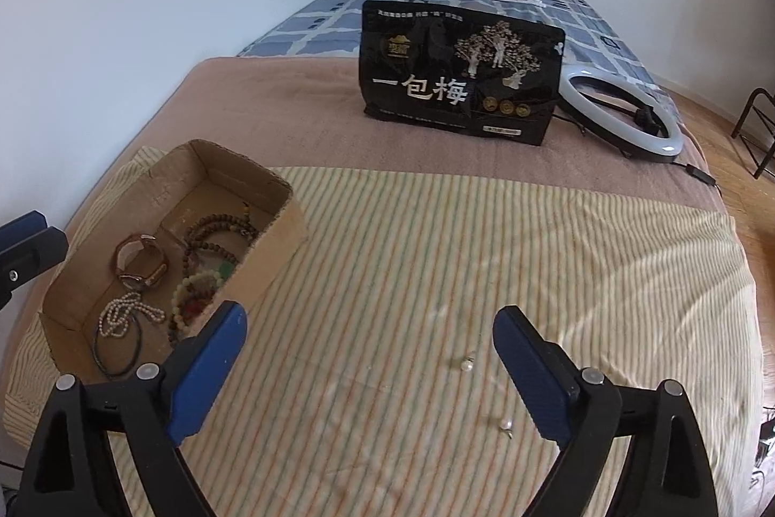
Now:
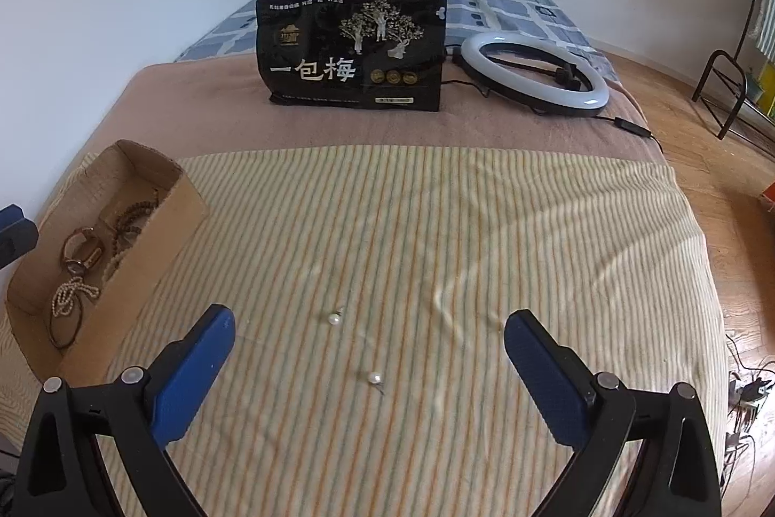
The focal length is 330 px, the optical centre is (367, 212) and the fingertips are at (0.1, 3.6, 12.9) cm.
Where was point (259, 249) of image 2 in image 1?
[376, 284]
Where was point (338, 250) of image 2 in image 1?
[464, 291]
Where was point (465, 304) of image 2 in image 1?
[582, 349]
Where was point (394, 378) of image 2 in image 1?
[521, 421]
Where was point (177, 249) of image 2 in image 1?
[272, 276]
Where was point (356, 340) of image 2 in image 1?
[487, 386]
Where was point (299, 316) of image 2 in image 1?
[428, 362]
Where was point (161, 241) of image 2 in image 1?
[259, 270]
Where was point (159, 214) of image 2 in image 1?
[267, 236]
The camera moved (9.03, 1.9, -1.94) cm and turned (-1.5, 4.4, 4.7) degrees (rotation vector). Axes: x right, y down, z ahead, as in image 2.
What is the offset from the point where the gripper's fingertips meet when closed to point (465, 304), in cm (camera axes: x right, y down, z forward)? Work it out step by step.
Match in image 1: (582, 349)
Lens distortion: too large to triangulate
Depth by eye: about 24.5 cm
Right of the camera: about 7.7 cm
Down from the camera: about 7.3 cm
From the fingertips = (right, down, depth) - fingertips = (7.7, 7.3, 24.5) - (0.1, 3.6, 12.9) = (7.6, 3.7, 11.6) cm
Between the fingers? no
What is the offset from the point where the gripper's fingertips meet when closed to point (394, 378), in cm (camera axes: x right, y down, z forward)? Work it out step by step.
Match in image 1: (521, 421)
Lens distortion: too large to triangulate
Depth by eye: about 21.6 cm
Right of the camera: about 1.9 cm
Down from the camera: about 12.0 cm
From the fingertips = (right, down, depth) - fingertips = (1.9, 12.0, 21.6) - (0.1, 3.6, 12.9) = (1.8, 8.4, 8.7) cm
Between the fingers? no
